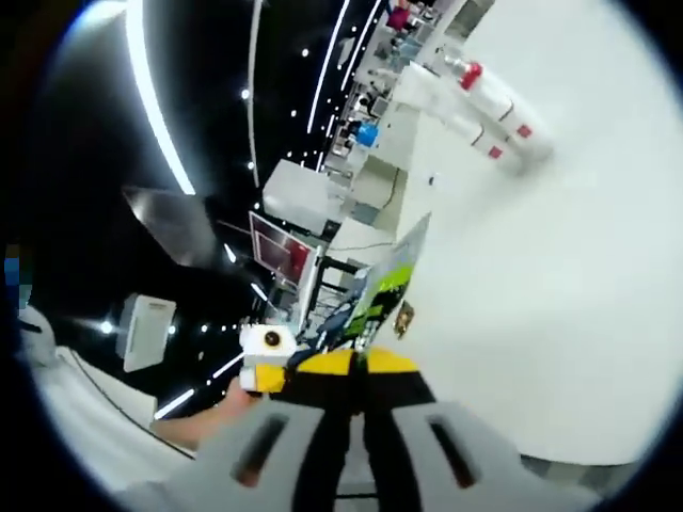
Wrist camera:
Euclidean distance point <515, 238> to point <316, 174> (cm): 511
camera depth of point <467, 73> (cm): 16
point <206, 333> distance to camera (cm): 372
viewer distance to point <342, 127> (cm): 512
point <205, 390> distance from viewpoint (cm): 365
